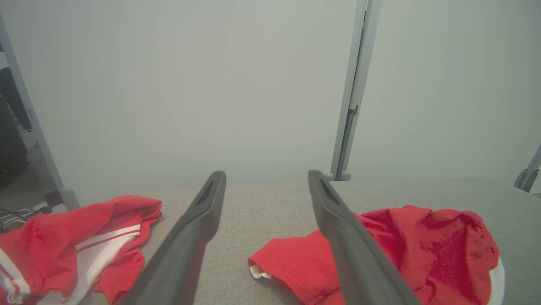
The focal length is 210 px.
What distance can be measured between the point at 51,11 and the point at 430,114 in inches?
47.78

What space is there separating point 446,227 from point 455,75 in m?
0.742

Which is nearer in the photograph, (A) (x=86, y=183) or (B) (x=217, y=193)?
(B) (x=217, y=193)

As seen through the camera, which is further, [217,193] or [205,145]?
[205,145]

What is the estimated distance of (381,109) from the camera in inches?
29.36

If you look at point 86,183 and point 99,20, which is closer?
point 99,20

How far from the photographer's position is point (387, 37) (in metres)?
0.641

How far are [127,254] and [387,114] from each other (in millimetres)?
840

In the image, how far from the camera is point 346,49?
2.113 ft

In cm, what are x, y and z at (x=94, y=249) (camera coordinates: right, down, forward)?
(-23.9, 11.7, 27.1)

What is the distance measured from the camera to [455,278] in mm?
230

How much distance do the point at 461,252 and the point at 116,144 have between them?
84.6 centimetres

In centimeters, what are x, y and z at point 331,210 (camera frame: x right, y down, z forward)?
(2.3, 1.8, 7.8)

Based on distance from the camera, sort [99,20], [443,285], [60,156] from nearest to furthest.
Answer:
[443,285], [99,20], [60,156]

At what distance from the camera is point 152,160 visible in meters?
0.692

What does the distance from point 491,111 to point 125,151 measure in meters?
1.378

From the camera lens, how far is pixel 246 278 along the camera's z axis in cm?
26.4

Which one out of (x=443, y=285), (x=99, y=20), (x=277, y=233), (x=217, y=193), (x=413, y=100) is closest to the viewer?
(x=217, y=193)

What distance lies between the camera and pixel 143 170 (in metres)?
0.701

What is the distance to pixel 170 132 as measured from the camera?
0.663 metres

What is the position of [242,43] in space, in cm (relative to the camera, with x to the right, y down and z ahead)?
(-8.1, -34.3, 59.3)

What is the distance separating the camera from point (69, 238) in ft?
0.738
